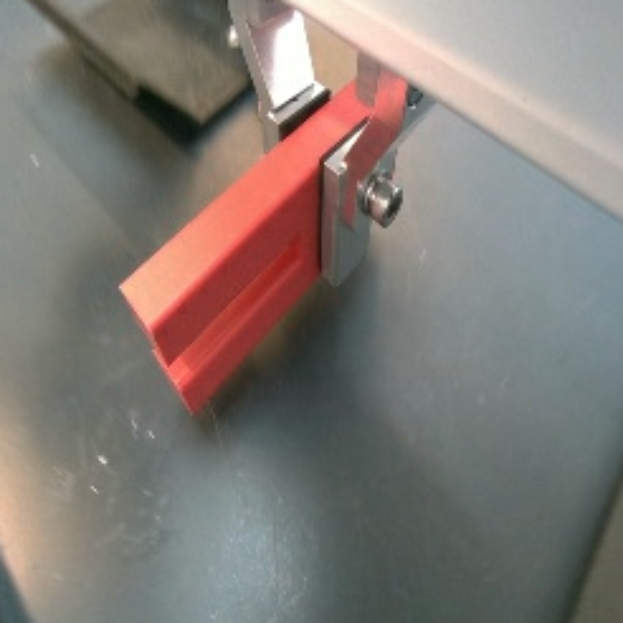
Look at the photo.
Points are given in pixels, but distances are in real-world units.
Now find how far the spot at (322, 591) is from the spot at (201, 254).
The distance is about 0.083 m.
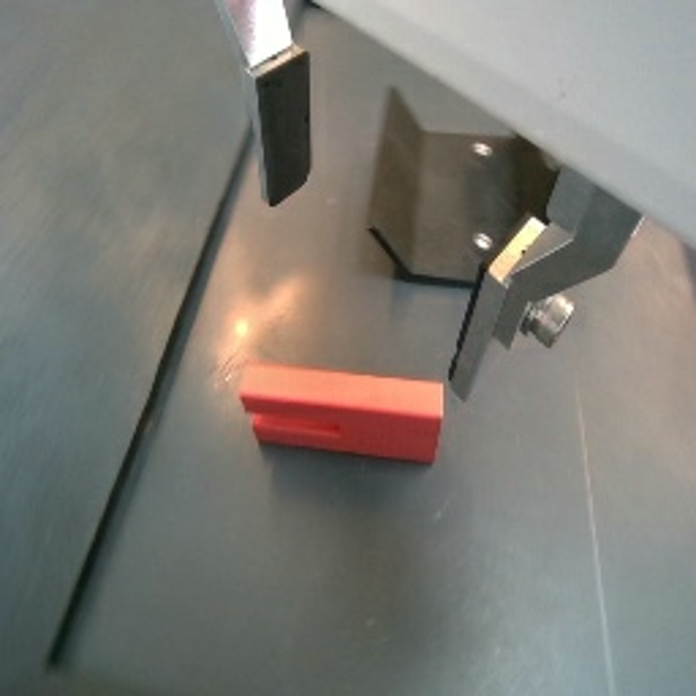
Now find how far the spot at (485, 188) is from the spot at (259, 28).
The distance is about 0.220 m.
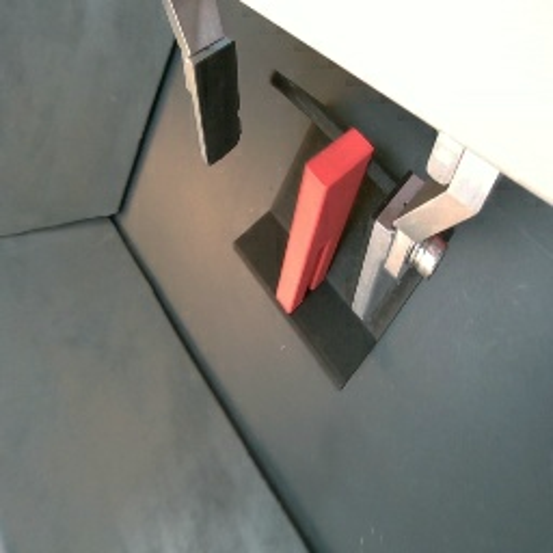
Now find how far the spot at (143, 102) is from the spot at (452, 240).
The distance is about 0.312 m.
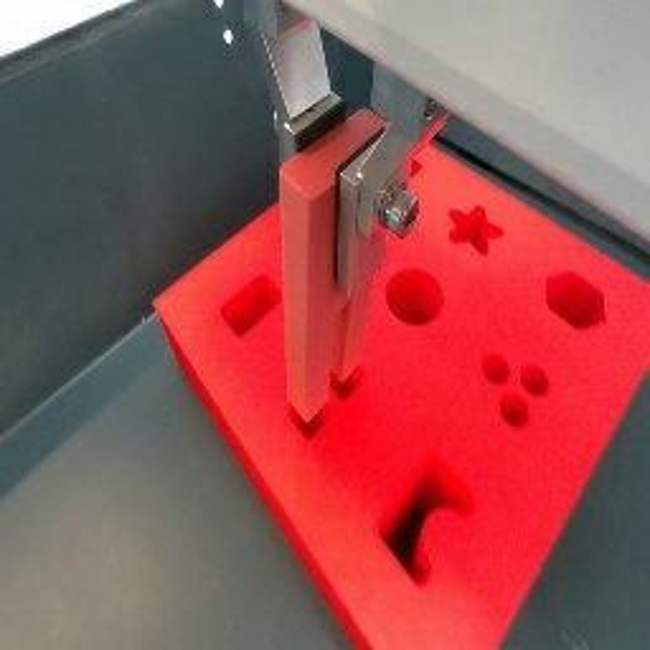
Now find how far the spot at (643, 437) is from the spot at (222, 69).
The distance is about 0.345 m.
